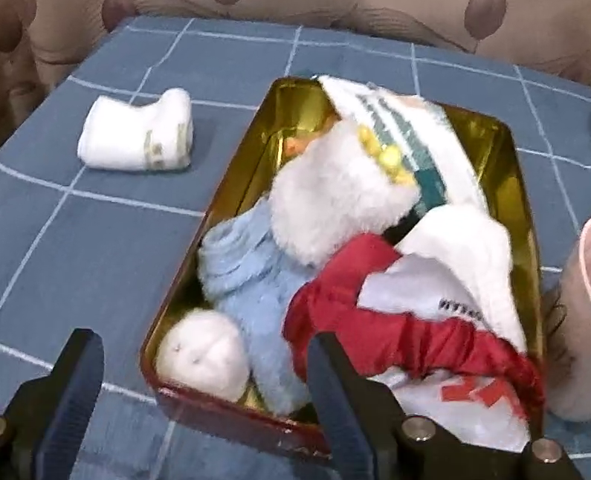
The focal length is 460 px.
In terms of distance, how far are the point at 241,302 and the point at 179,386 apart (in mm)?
56

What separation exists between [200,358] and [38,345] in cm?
10.2

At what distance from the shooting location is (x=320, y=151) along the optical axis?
0.663 ft

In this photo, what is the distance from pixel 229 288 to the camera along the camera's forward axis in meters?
0.217

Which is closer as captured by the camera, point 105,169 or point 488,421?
point 488,421

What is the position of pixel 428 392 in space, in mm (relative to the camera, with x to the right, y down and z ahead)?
(46, 51, 144)

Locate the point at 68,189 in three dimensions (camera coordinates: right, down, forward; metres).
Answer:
(-0.158, -0.035, 0.290)

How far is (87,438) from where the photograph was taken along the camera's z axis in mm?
189

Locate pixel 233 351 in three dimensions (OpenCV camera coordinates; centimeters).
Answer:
(-2.7, 5.0, 19.9)

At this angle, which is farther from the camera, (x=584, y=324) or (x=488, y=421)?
(x=584, y=324)

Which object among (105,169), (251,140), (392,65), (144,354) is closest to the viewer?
(144,354)

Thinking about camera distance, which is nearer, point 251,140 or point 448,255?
point 448,255

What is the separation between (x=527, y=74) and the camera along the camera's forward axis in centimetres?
44.0

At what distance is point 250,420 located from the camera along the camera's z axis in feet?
0.555

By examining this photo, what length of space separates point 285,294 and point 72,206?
16.7cm

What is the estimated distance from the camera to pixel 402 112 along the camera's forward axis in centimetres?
25.2

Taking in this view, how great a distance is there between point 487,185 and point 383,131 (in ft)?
0.403

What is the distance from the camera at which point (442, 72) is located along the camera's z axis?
0.424 meters

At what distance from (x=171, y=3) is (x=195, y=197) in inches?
12.04

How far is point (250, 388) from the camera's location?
0.208 metres

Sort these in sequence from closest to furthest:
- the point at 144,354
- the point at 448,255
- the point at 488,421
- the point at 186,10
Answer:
the point at 488,421 → the point at 144,354 → the point at 448,255 → the point at 186,10

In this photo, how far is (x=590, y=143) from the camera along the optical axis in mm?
373

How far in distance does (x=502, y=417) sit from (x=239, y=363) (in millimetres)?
115
